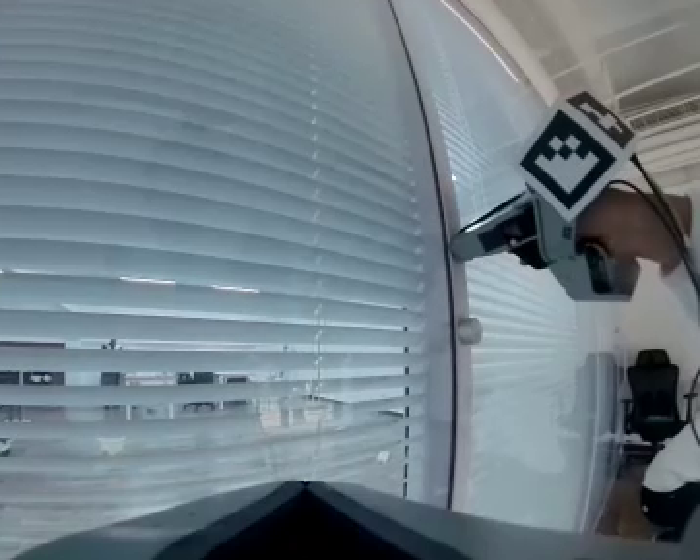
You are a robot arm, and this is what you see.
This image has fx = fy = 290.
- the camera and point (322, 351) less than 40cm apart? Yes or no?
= yes
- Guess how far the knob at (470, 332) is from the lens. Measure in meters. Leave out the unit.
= 0.355
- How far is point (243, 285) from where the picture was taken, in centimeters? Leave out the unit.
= 22.1
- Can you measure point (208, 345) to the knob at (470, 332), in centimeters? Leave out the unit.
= 30.1
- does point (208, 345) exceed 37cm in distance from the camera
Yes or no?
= no
